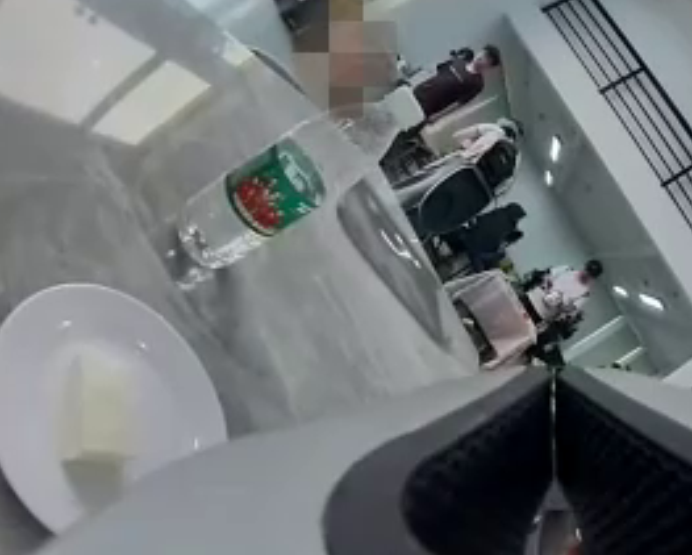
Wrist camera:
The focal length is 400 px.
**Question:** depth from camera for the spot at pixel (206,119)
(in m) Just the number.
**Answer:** 0.511

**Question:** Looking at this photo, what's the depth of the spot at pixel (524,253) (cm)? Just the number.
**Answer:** 639.5

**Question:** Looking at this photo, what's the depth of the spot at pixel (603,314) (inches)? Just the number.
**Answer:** 238.6

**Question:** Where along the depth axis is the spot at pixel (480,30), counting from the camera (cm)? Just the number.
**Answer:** 444.7

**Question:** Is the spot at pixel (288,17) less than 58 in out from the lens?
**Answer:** no

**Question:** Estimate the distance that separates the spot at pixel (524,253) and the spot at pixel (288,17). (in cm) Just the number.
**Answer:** 509.4

